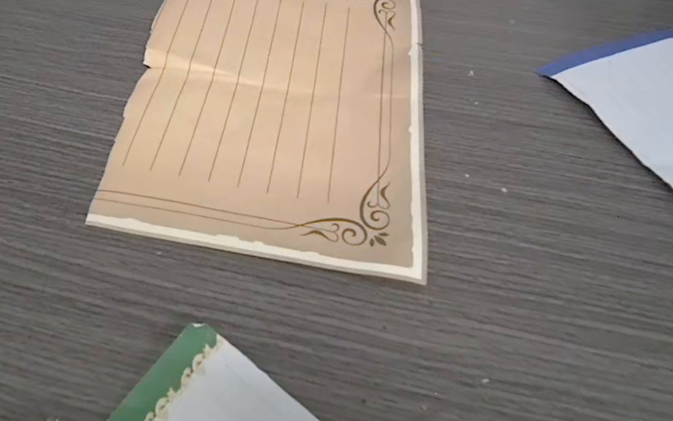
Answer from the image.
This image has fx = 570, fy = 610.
I want to know how far pixel (x=333, y=128) is from pixel (x=597, y=196). [meters]
Answer: 0.106
Work out how far pixel (x=333, y=128) is from the camera's viewpoint. [meters]
Answer: 0.250
Tell me how far into the scene pixel (x=597, y=196) sits, measured from the camera. [meters]
Answer: 0.253
